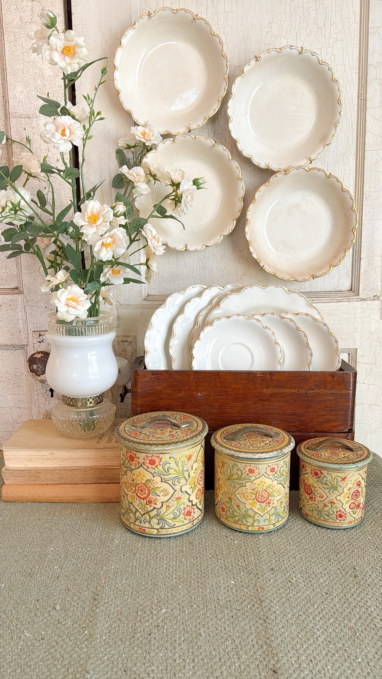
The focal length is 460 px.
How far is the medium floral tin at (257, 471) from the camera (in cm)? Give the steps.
Edge pixels: (252, 424), (252, 532)
Real size ≈ 20.1 cm
Size in pixels = 532 - 424 = 108 px
Depth = focal length * real size / size in pixels = 460 * 20.1 / 108 = 85.6 cm
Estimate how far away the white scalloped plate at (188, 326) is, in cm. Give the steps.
Edge pixels: (227, 285), (175, 370)
Real size ≈ 23.3 cm
Size in pixels = sqrt((227 - 175)^2 + (370 - 285)^2) = 100 px
Depth = focal length * real size / size in pixels = 460 * 23.3 / 100 = 107.2 cm
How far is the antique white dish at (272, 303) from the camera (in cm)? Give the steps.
Edge pixels: (207, 317), (320, 314)
Real size ≈ 27.0 cm
Size in pixels = sqrt((320 - 207)^2 + (317 - 314)^2) = 113 px
Depth = focal length * real size / size in pixels = 460 * 27.0 / 113 = 109.9 cm
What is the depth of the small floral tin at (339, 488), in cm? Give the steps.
Edge pixels: (334, 437), (334, 528)
Real size ≈ 17.1 cm
Size in pixels = 528 - 437 = 91 px
Depth = focal length * real size / size in pixels = 460 * 17.1 / 91 = 86.4 cm
